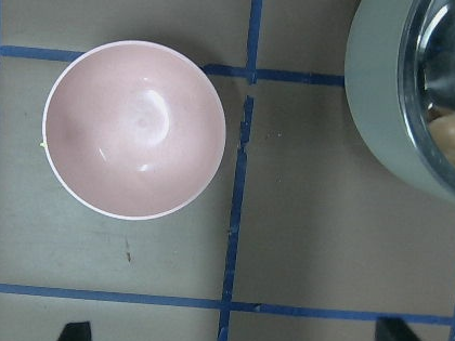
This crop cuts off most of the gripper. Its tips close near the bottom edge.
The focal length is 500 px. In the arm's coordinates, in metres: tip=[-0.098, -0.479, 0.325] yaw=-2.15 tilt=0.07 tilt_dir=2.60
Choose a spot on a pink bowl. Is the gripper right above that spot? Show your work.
Pink bowl: at (134, 120)
Spot straight below the gripper: (205, 169)
Error right in the picture ≈ -0.063 m
Error up in the picture ≈ 0.036 m
Picture right, in the arm's axes = (cos(yaw), sin(yaw)) = (cos(-2.15), sin(-2.15)) = (-0.547, -0.837)
Picture up, in the arm's axes = (-sin(yaw), cos(yaw)) = (0.837, -0.547)
Move = error right · picture right + error up · picture up = -0.063 · (-0.547, -0.837) + 0.036 · (0.837, -0.547) = (0.065, 0.033) m
Target = tip + move = (-0.098, -0.479) + (0.065, 0.033) = (-0.033, -0.446) m
Length of the move = √(0.065² + 0.033²) = 0.073 m
Lined up (within 0.02 m)? 0.073 ≥ 0.02, so no
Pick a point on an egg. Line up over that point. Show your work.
Egg: at (446, 129)
Spot straight below the gripper: (205, 169)
Error right in the picture ≈ 0.202 m
Error up in the picture ≈ 0.031 m
Picture right, in the arm's axes = (cos(yaw), sin(yaw)) = (cos(-2.15), sin(-2.15)) = (-0.547, -0.837)
Picture up, in the arm's axes = (-sin(yaw), cos(yaw)) = (0.837, -0.547)
Move = error right · picture right + error up · picture up = 0.202 · (-0.547, -0.837) + 0.031 · (0.837, -0.547) = (-0.085, -0.186) m
Target = tip + move = (-0.098, -0.479) + (-0.085, -0.186) = (-0.183, -0.665) m
Length of the move = √((-0.085)² + (-0.186)²) = 0.205 m
Already lined up (within 0.02 m)? 0.205 ≥ 0.02, so no
